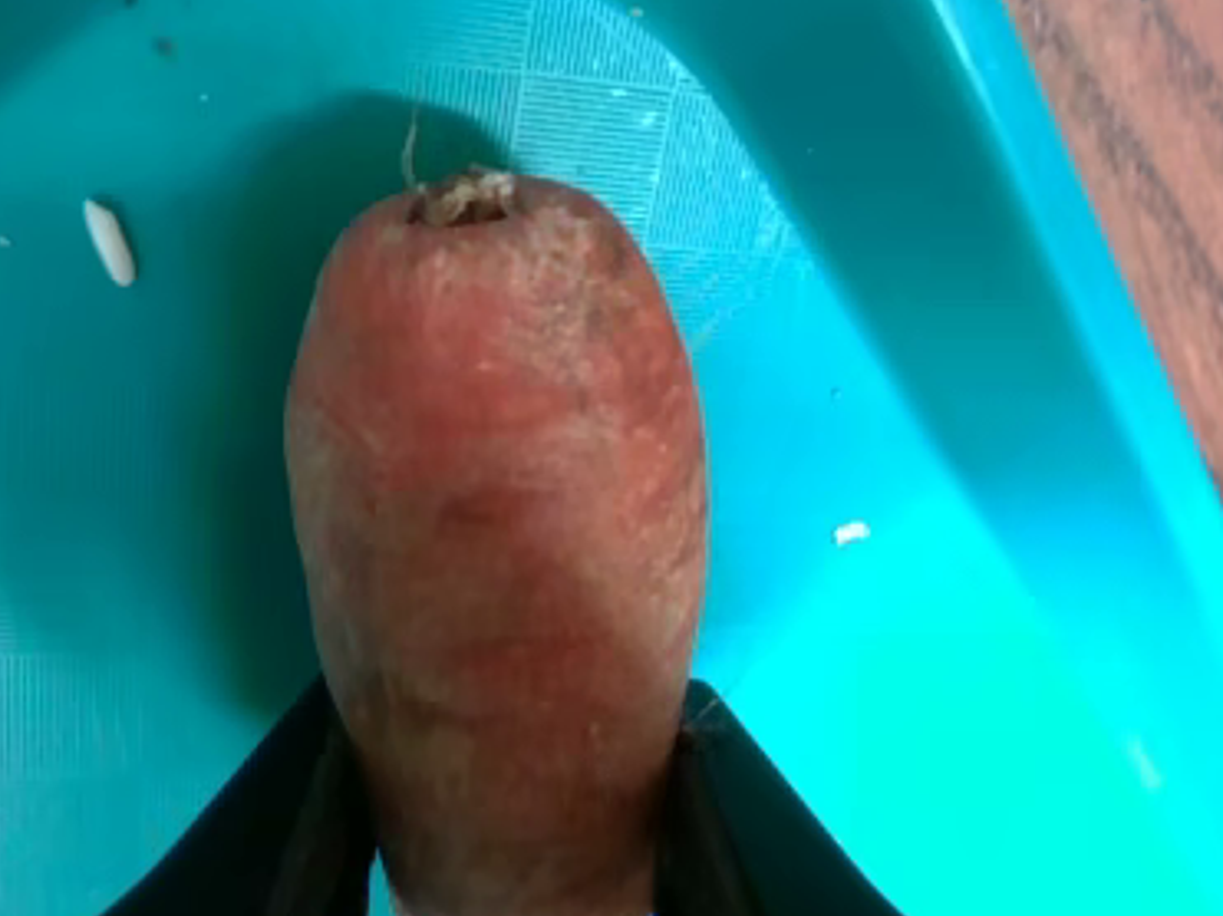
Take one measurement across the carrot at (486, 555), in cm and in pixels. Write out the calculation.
Actual size ≈ 2.9 cm
Endpoints: (304, 555), (703, 555)
Size in pixels = 703 - 304 = 399 px
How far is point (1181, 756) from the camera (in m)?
0.14
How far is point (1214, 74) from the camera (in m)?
0.10
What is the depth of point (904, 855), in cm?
13.2
